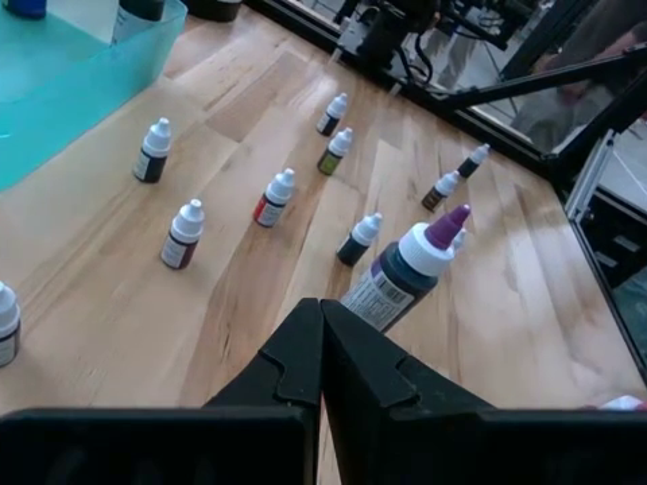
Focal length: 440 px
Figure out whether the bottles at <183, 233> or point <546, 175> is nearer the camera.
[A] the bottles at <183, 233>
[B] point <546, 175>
A
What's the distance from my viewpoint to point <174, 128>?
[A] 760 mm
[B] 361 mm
B
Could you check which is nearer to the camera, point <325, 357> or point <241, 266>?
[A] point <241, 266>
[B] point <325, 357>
B
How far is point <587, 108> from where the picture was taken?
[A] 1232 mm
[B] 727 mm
B
